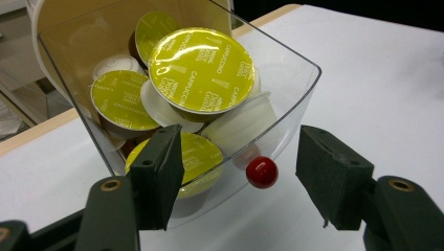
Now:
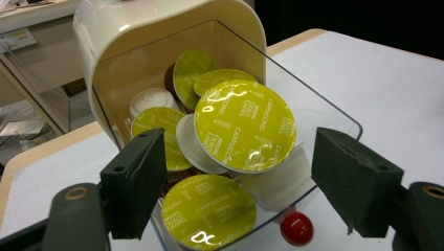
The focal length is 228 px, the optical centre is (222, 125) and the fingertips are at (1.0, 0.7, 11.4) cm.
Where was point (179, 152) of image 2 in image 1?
[144, 112]
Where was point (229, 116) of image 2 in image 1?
[184, 61]
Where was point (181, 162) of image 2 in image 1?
[147, 122]
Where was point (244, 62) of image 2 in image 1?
[211, 25]
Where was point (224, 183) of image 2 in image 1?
[191, 139]
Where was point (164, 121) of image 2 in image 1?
[128, 84]
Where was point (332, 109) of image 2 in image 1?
[296, 57]
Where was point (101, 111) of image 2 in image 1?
[58, 78]
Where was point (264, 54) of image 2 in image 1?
[227, 10]
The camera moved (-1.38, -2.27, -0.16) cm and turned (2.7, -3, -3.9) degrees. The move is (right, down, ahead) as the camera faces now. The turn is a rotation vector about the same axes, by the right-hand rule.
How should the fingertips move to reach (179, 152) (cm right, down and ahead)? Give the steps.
Same point in image 1: (144, 112)
Lens distortion: small
Without the rotation = (144, 112) rotated by (-2.7, 3, 3.9) degrees = (158, 118)
Shift in y = 118 - 152 = -34 px
Pixels from centre = 118 - 125 = -7 px
Depth = (focal length * move down - pixels from centre * move ahead) / shift = (228 * (-2.27) - (-7) * (-0.16)) / (-34) = (-517.56 - 1.12) / (-34) = -518.68 / (-34) = 15.3 cm
Right of the camera = (x - centre x) * depth / focal length = (179 - 222) * 15.3 / 228 = -2.9 cm
Down from the camera = (y - centre y) * depth / focal length = (152 - 125) * 15.3 / 228 = 1.8 cm
From the fingertips = (right, down, depth) - fingertips = (-2.9, 1.8, 15.3) - (1.0, 0.7, 11.4) = (-3.9, 1.1, 3.9) cm
Is that point where the fingertips would close? no
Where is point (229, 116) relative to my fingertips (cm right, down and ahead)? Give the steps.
Same point in image 1: (184, 61)
Lens distortion: small
Without the rotation = (184, 61) rotated by (-2.7, 3, 3.9) degrees = (201, 71)
Shift in y = 71 - 116 = -45 px
Pixels from centre = 71 - 125 = -54 px
Depth = (focal length * move down - pixels from centre * move ahead) / shift = (228 * (-2.27) - (-54) * (-0.16)) / (-45) = (-517.56 - 8.64) / (-45) = -526.2 / (-45) = 11.7 cm
Right of the camera = (x - centre x) * depth / focal length = (229 - 222) * 11.7 / 228 = 0.4 cm
Down from the camera = (y - centre y) * depth / focal length = (116 - 125) * 11.7 / 228 = -0.5 cm
From the fingertips = (right, down, depth) - fingertips = (0.4, -0.5, 11.7) - (1.0, 0.7, 11.4) = (-0.6, -1.2, 0.3) cm
Is that point where the fingertips would close? maybe
